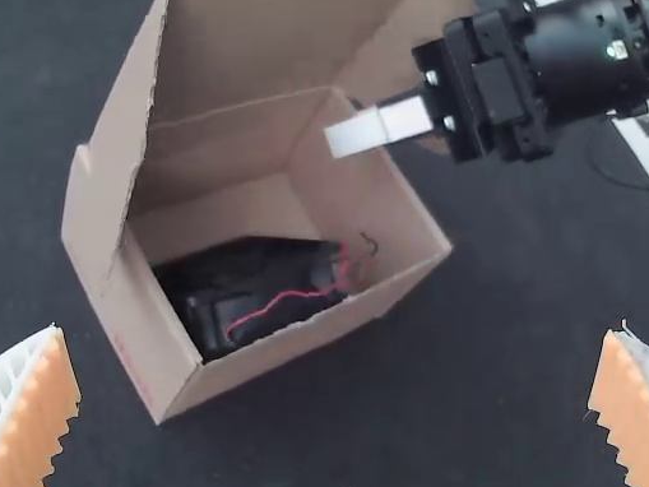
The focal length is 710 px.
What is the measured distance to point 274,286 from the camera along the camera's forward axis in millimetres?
336

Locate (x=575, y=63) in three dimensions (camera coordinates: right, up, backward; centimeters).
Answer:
(10.2, 7.4, -26.4)

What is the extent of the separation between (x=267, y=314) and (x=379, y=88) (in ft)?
0.51

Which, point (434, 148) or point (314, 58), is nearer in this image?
point (314, 58)

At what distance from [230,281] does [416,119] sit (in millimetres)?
116

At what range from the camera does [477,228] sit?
0.56 m

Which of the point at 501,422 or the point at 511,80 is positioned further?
the point at 501,422

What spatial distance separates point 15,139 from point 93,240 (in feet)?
0.47

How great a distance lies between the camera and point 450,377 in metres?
0.47

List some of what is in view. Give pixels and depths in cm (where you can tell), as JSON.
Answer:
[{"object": "fan", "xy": [256, 288], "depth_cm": 33.0}, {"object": "box", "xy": [149, 358], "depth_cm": 33.2}, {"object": "thin red wire", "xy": [287, 293]}]

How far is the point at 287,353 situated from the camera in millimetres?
396

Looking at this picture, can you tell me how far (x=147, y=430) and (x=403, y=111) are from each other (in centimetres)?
21.4

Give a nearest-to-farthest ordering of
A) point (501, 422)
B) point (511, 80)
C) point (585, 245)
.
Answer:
point (511, 80)
point (501, 422)
point (585, 245)

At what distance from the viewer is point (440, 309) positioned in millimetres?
497

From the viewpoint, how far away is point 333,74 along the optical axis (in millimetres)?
407

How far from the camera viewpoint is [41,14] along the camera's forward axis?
0.48 metres

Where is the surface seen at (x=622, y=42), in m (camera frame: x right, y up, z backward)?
(0.121, 0.081, -0.253)

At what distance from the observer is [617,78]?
10.24 inches
